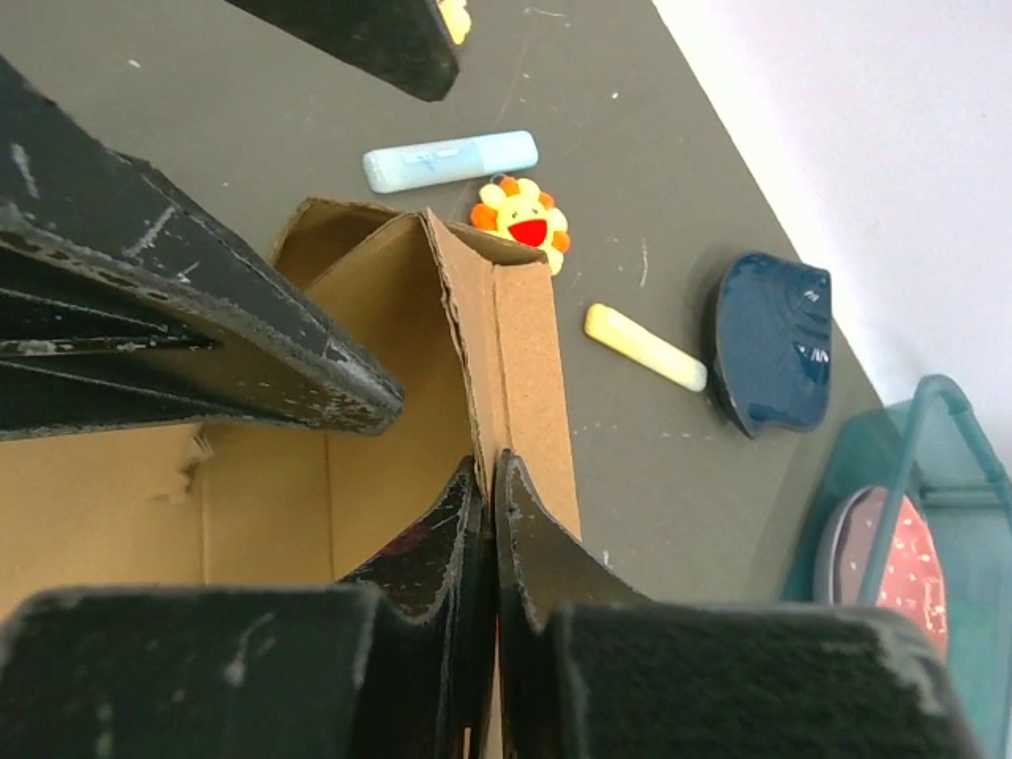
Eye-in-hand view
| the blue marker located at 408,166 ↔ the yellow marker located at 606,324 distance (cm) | 16 |
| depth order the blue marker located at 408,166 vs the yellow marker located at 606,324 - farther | yellow marker |
